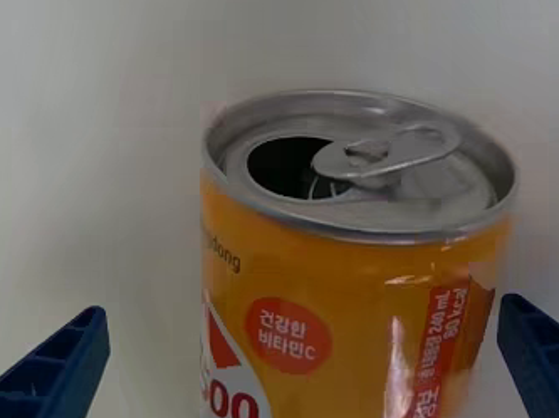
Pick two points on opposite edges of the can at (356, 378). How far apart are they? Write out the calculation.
Actual span ≈ 4.5 cm
Opposite edges: (201, 376), (465, 381)
Span in the image = √((465 − 201)² + (381 − 376)²) = 264 px
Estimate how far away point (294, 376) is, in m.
0.100
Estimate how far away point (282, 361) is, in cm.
10.0
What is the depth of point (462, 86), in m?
0.128
